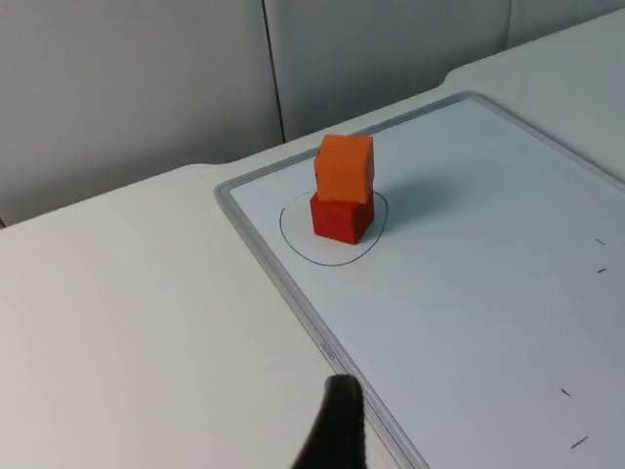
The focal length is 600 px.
depth from camera for the orange cube at (344, 166)
=> approximately 22.5 inches
In the real world, how wide is the orange cube at (344, 166)?
=> approximately 2.3 inches
What's the camera's distance to the red cube at (341, 220)?
=> approximately 24.1 inches
